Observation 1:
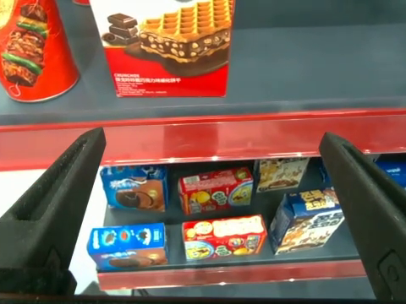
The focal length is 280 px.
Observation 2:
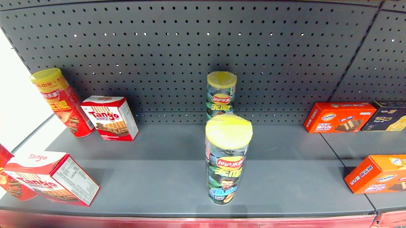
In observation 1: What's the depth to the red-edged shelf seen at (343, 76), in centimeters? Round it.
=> 25 centimetres
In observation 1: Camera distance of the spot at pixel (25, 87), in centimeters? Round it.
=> 22 centimetres
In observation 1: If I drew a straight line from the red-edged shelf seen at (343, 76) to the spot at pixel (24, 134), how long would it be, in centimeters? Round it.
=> 27 centimetres
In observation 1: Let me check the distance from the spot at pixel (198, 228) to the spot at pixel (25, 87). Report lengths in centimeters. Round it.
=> 34 centimetres
